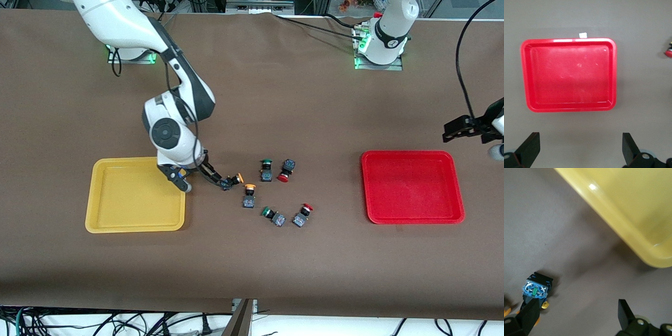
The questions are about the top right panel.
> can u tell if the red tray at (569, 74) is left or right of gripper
left
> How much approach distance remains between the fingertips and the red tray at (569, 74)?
36.6cm
